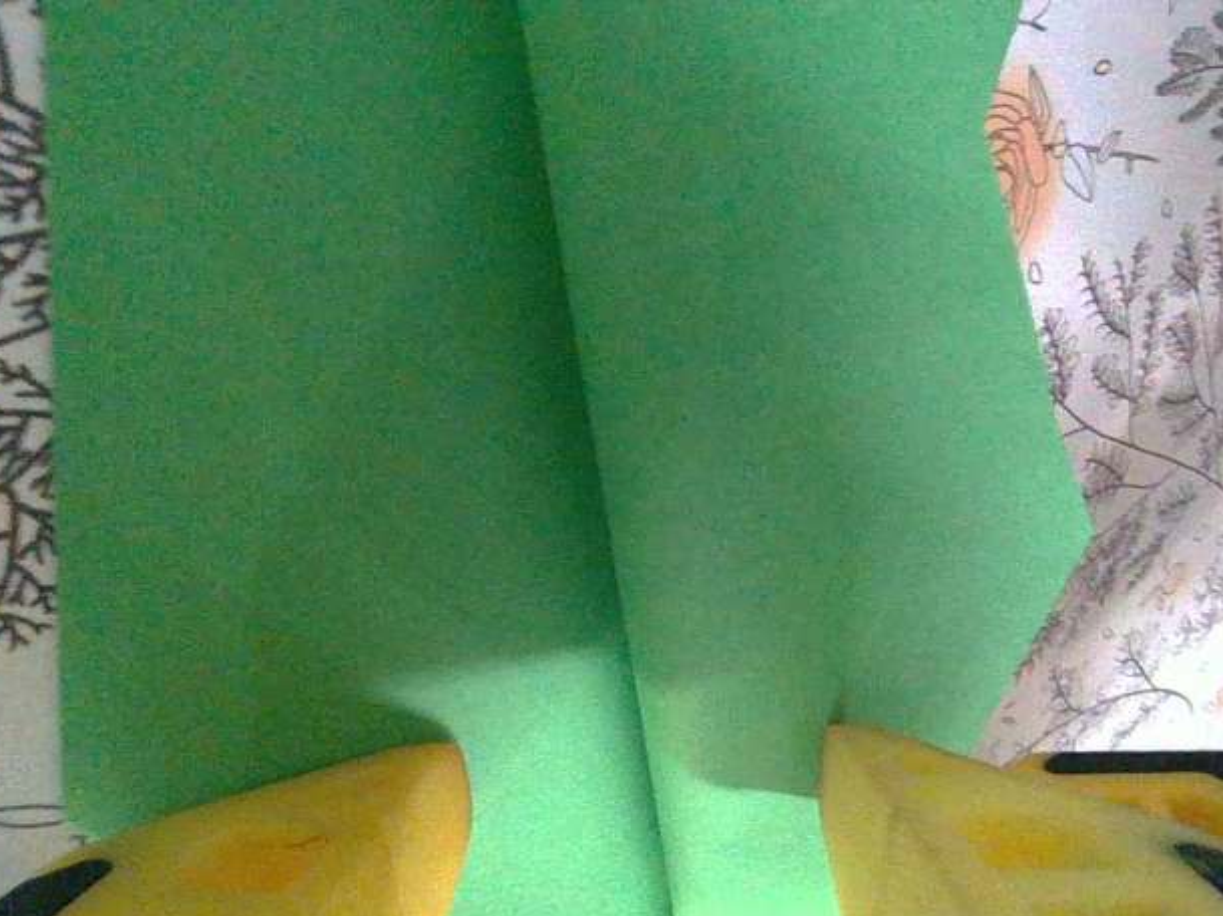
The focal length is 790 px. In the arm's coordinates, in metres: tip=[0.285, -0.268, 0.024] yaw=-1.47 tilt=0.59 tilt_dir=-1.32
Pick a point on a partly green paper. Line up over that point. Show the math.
Partly green paper: at (844, 511)
Spot straight below the gripper: (613, 746)
Error right in the image ~ 0.030 m
Error up in the image ~ 0.027 m
Image right, in the arm's axes = (cos(yaw), sin(yaw)) = (cos(-1.47), sin(-1.47)) = (0.101, -0.995)
Image up, in the arm's axes = (-sin(yaw), cos(yaw)) = (0.995, 0.101)
Move = error right * image right + error up * image up = 0.030 * (0.101, -0.995) + 0.027 * (0.995, 0.101) = (0.030, -0.027) m
Goal = tip + move = (0.285, -0.268) + (0.030, -0.027) = (0.315, -0.295) m
Length of the move = sqrt(0.030**2 + (-0.027)**2) = 0.040 m
Lined up to begin with (within 0.02 m)? 0.040 >= 0.02, so no
